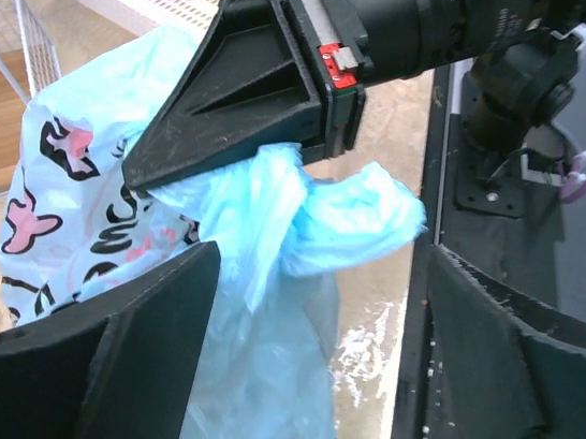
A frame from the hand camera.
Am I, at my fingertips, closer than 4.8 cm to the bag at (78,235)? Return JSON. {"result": false}
